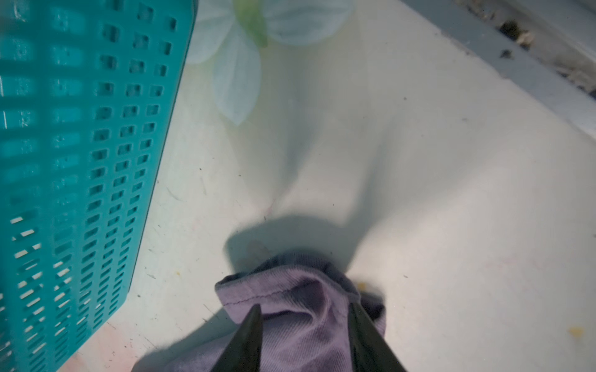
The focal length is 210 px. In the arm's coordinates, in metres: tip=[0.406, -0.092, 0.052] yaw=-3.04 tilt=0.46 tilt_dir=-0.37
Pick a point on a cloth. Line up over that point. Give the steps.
Cloth: pixel (303, 292)
Going straight down, the gripper lands at: (319, 272)
Error right in the image: about -0.008 m
Error up in the image: about -0.013 m
Image right, in the arm's axes = (cos(yaw), sin(yaw)) = (cos(-3.04), sin(-3.04)) = (-0.995, -0.101)
Image up, in the arm's axes = (-sin(yaw), cos(yaw)) = (0.101, -0.995)
Move = error right * image right + error up * image up = -0.008 * (-0.995, -0.101) + (-0.013) * (0.101, -0.995) = (0.007, 0.014) m
Target = tip + move = (0.406, -0.092) + (0.007, 0.014) = (0.413, -0.078) m
Distance to move = sqrt(0.007^2 + 0.014^2) = 0.016 m
Lined up already (within 0.02 m)? 0.016 < 0.02, so yes
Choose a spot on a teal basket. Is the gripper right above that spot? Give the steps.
Teal basket: pixel (92, 57)
Going straight down, the gripper lands at: (319, 272)
Error right in the image: about -0.077 m
Error up in the image: about 0.099 m
Image right, in the arm's axes = (cos(yaw), sin(yaw)) = (cos(-3.04), sin(-3.04)) = (-0.995, -0.101)
Image up, in the arm's axes = (-sin(yaw), cos(yaw)) = (0.101, -0.995)
Move = error right * image right + error up * image up = -0.077 * (-0.995, -0.101) + 0.099 * (0.101, -0.995) = (0.087, -0.091) m
Target = tip + move = (0.406, -0.092) + (0.087, -0.091) = (0.493, -0.183) m
Distance to move = sqrt(0.087^2 + (-0.091)^2) = 0.126 m
Lined up (within 0.02 m)? 0.126 >= 0.02, so no
